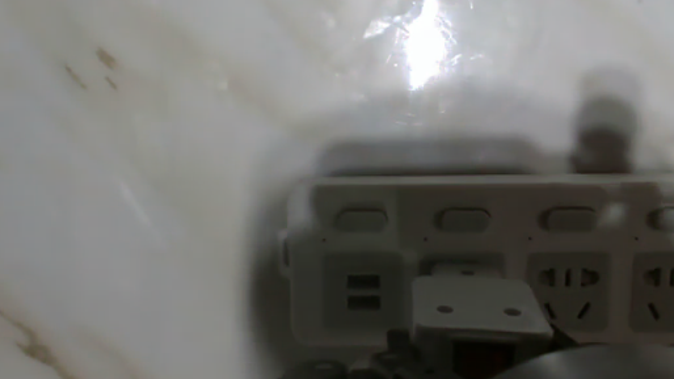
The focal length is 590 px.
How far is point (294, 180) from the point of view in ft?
0.896

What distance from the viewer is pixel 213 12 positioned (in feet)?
0.870

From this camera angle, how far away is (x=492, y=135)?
0.863 feet

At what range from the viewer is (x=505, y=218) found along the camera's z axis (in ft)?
0.773

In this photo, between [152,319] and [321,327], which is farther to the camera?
[152,319]

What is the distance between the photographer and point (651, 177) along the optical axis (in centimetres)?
24.2

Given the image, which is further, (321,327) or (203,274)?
(203,274)

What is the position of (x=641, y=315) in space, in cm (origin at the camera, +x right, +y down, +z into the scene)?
(12.5, 5.2, 23.7)

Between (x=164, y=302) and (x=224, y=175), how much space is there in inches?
2.69

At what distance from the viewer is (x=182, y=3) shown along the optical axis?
10.46 inches

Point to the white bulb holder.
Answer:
[479,303]

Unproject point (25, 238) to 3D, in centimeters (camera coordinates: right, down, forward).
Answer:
(-14.6, 2.3, 28.7)

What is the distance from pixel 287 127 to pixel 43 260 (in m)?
0.132

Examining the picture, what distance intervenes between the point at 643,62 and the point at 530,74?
4.8 centimetres

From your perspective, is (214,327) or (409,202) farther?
(214,327)

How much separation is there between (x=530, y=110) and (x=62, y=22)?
0.690 ft

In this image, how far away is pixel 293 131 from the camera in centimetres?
27.0

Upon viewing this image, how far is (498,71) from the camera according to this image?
0.259 metres
